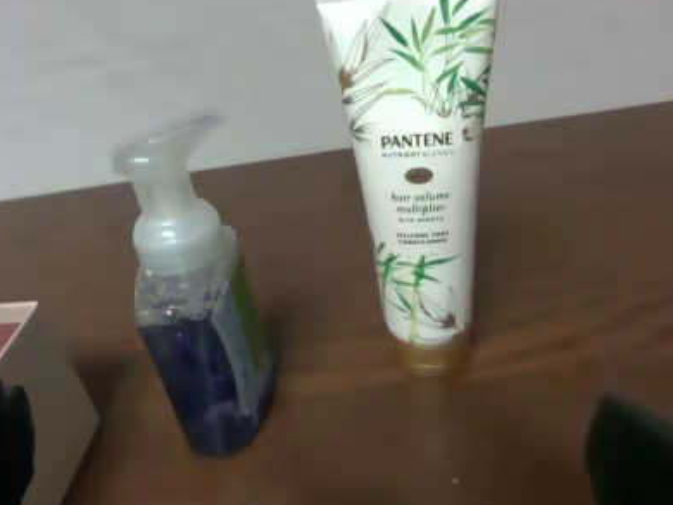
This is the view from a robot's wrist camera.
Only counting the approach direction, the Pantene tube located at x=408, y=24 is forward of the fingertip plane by 7 inches.
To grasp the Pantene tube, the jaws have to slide right.
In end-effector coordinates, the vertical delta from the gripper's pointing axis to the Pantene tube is 2 inches up.
